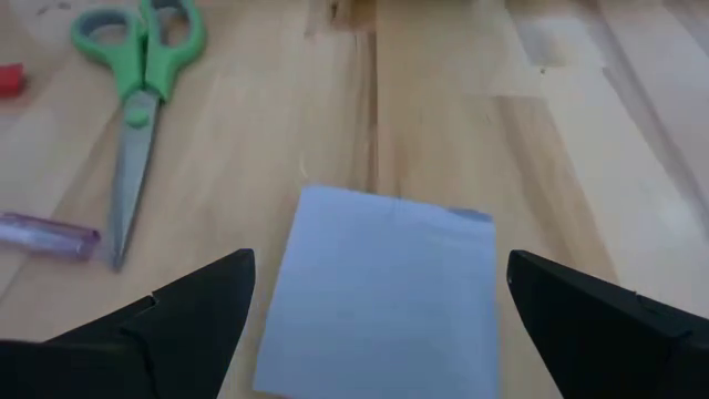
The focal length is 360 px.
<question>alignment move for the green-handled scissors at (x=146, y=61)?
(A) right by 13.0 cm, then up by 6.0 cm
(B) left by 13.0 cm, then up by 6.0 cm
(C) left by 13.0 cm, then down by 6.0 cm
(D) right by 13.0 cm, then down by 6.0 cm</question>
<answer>(B) left by 13.0 cm, then up by 6.0 cm</answer>
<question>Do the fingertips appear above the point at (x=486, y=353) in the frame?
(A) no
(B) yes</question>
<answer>(B) yes</answer>
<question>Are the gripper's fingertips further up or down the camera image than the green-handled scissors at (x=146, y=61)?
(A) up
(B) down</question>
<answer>(B) down</answer>
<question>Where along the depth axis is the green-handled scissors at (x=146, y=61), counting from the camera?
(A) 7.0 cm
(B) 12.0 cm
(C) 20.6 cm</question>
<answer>(C) 20.6 cm</answer>
